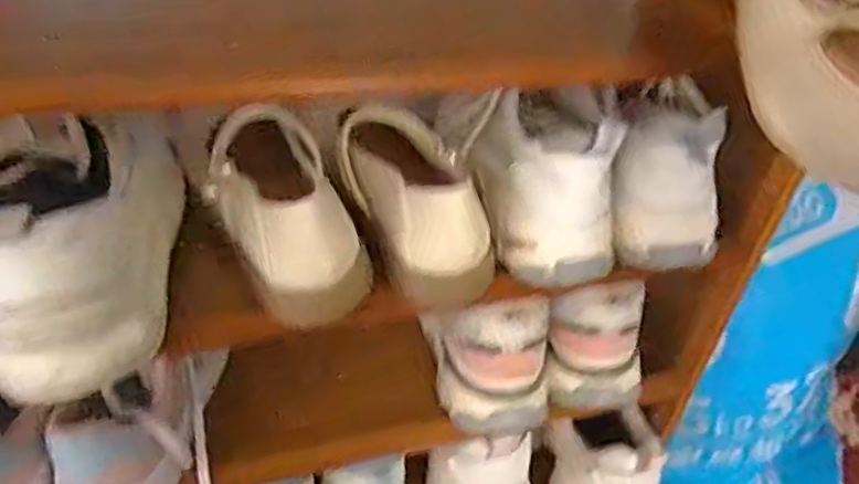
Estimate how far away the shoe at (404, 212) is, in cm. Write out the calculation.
Opposite edges: (366, 104), (461, 305)
Physical size parallel to the image plane ≈ 14.7 cm
Apparent size = √((461 - 366)² + (305 - 104)²) = 222 px
Focal length ≈ 720 px
Depth = focal length · physical size / apparent size = 720 · 14.7 / 222 = 47.7 cm
